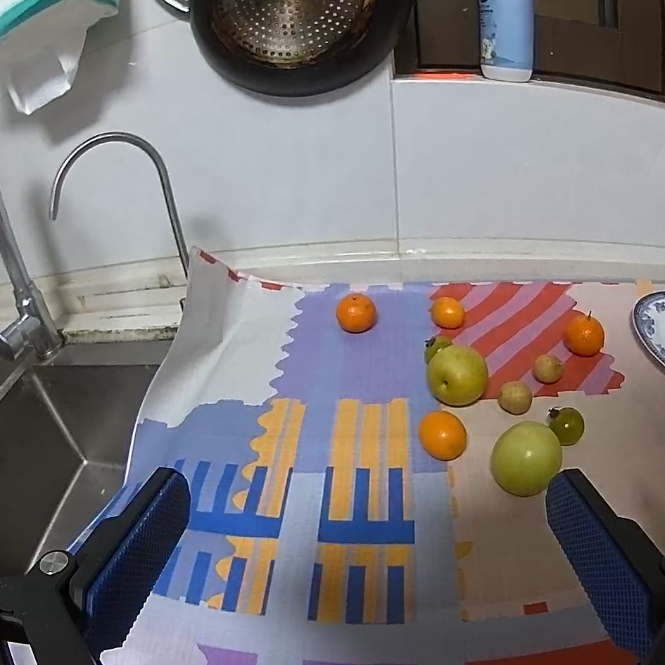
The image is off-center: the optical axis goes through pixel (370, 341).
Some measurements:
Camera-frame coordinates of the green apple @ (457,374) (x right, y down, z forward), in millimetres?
(67, 19, 323)
